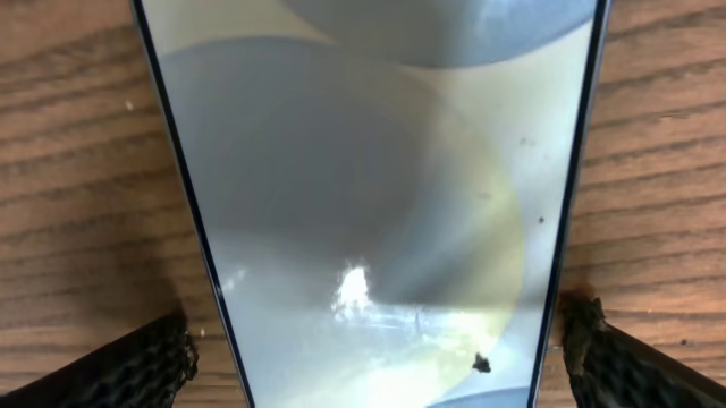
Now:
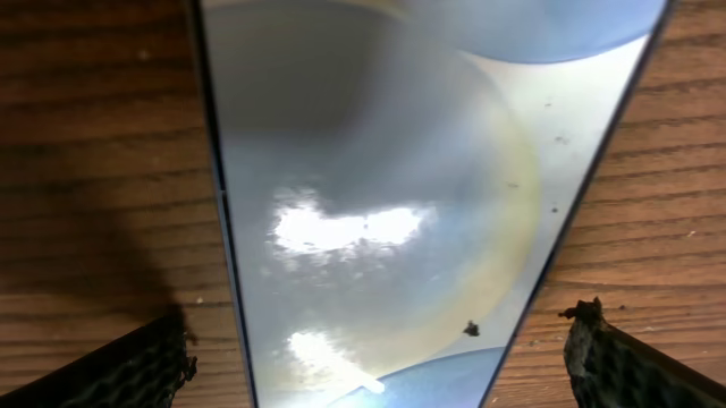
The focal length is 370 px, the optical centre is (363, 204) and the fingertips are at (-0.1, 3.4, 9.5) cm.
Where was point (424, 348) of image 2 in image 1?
[435, 387]
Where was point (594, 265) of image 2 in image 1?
[628, 288]
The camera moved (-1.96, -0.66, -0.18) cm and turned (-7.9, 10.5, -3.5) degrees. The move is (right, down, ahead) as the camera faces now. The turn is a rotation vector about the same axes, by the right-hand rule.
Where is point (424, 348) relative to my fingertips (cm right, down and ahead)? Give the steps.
In image 1: (435, 387)
Lens distortion: small
Without the rotation = (435, 387) rotated by (7.9, -10.5, 3.5) degrees = (355, 327)
Parallax in x = 355 - 424 = -69 px
Pixels from centre = 355 - 363 = -8 px
Depth = (focal length × move right - pixels from centre × move ahead) / parallax = (370 × (-1.96) - (-8) × (-0.18)) / (-69) = (-725.2 - 1.44) / (-69) = -726.64 / (-69) = 10.5 cm
Right of the camera = (x - centre x) × depth / focal length = (424 - 363) × 10.5 / 370 = 1.7 cm
Down from the camera = (y - centre y) × depth / focal length = (348 - 204) × 10.5 / 370 = 4.1 cm
Offset = (right, down, depth) - fingertips = (1.7, 4.1, 10.5) - (-0.1, 3.4, 9.5) = (1.8, 0.7, 1.0) cm
Between the fingers? maybe
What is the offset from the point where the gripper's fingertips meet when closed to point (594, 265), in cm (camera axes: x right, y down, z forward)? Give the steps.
In image 1: (628, 288)
Lens distortion: small
Without the rotation = (628, 288) rotated by (7.9, -10.5, 3.5) degrees = (529, 242)
Parallax in x = 529 - 594 = -65 px
Pixels from centre = 529 - 363 = 166 px
Depth = (focal length × move right - pixels from centre × move ahead) / parallax = (370 × (-1.96) - 166 × (-0.18)) / (-65) = (-725.2 - (-29.88)) / (-65) = -695.32 / (-65) = 10.7 cm
Right of the camera = (x - centre x) × depth / focal length = (594 - 363) × 10.7 / 370 = 6.7 cm
Down from the camera = (y - centre y) × depth / focal length = (265 - 204) × 10.7 / 370 = 1.8 cm
Offset = (right, down, depth) - fingertips = (6.7, 1.8, 10.7) - (-0.1, 3.4, 9.5) = (6.8, -1.6, 1.2) cm
Between the fingers? no
